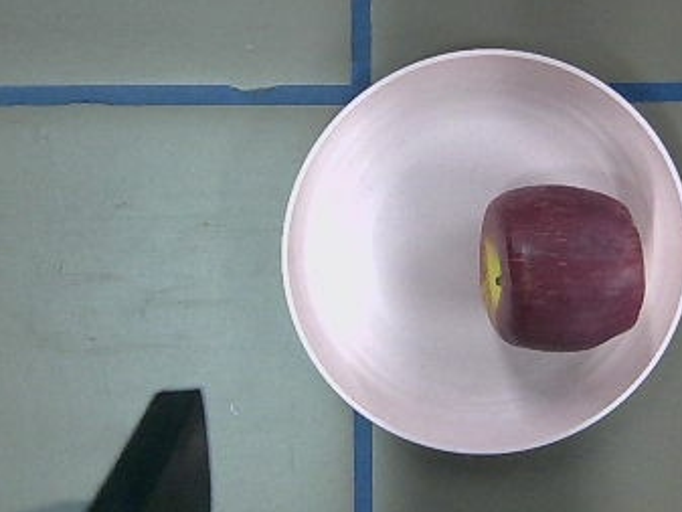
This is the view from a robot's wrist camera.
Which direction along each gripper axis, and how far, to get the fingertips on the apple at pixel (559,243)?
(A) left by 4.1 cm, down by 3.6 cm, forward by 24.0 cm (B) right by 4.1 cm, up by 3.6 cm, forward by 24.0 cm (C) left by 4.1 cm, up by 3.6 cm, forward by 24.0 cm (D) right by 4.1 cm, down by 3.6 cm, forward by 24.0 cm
(D)

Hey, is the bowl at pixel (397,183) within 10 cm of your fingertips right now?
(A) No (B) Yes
(A)

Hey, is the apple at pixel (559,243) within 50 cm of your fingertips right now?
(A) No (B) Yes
(B)

